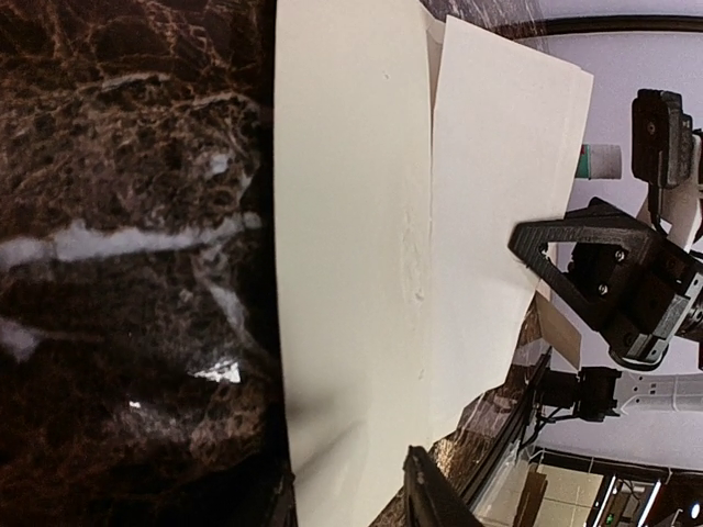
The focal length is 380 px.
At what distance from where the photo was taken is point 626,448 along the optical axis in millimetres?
613

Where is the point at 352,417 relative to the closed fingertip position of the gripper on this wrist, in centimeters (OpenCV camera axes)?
(0.1, -0.4, 2.5)

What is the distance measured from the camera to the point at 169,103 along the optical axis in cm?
6.3

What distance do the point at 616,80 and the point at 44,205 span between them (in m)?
0.965

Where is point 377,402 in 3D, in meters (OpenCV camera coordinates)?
(0.013, 0.049, 0.129)

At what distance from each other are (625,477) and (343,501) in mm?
888

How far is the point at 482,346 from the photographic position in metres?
0.201

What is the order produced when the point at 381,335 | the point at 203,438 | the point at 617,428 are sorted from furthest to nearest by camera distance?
the point at 617,428
the point at 381,335
the point at 203,438

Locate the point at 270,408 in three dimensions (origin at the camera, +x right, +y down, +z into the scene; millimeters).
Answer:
(-18, 37, 91)

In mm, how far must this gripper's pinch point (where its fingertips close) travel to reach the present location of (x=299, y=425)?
18

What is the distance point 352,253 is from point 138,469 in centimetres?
8.1

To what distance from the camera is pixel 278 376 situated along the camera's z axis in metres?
0.092

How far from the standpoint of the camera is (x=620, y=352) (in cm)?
16.2

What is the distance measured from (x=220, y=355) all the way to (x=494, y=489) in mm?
424

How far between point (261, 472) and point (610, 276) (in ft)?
0.629

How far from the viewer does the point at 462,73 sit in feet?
0.485

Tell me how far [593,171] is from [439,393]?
0.562ft

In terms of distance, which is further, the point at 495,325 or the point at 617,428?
the point at 617,428

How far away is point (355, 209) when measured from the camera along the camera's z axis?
11.1 cm

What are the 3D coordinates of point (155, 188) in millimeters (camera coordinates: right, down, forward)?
(-35, -14, 63)

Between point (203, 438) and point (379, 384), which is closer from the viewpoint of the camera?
point (203, 438)

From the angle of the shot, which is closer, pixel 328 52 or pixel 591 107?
pixel 328 52

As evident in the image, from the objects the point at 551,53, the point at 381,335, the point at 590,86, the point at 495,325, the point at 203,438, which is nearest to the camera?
the point at 203,438

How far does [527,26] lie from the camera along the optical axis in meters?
0.403

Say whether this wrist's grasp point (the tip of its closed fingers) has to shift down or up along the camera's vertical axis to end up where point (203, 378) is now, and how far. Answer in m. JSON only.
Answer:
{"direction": "up", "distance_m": 0.030}

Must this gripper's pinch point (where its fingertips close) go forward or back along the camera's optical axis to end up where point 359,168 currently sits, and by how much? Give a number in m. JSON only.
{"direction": "forward", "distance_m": 0.019}

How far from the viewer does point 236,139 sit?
77 mm
